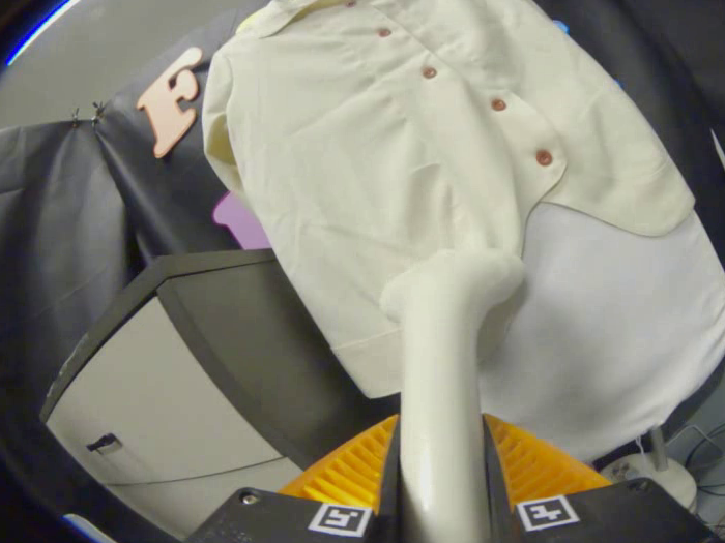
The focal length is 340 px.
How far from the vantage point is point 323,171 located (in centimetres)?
30.2

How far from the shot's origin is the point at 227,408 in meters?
0.196

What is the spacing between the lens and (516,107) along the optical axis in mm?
255

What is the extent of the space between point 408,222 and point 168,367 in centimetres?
23.2

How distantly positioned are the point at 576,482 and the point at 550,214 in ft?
0.821

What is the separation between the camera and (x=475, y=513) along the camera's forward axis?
0.077 metres

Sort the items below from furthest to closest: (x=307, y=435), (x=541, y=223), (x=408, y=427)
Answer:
1. (x=541, y=223)
2. (x=307, y=435)
3. (x=408, y=427)

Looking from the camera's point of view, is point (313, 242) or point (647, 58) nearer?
point (313, 242)

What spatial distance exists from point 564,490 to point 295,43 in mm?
487

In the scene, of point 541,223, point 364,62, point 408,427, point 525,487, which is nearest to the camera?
point 525,487

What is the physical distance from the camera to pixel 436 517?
77 mm

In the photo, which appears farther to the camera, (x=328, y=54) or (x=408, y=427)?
(x=328, y=54)

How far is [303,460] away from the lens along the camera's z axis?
0.197 m

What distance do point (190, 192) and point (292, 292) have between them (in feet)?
1.954

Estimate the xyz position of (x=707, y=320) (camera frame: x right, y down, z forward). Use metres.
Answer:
(0.325, 0.054, 0.195)

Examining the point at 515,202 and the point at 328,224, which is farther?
the point at 328,224

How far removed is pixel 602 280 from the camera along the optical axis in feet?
0.776

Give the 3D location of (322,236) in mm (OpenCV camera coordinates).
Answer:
(-36, -35, 299)

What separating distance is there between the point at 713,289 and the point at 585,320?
0.498ft

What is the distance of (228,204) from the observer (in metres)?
0.720

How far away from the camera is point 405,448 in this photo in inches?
4.14

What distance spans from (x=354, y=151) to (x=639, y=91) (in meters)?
0.721

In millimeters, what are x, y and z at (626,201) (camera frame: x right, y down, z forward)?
(226, -75, 226)
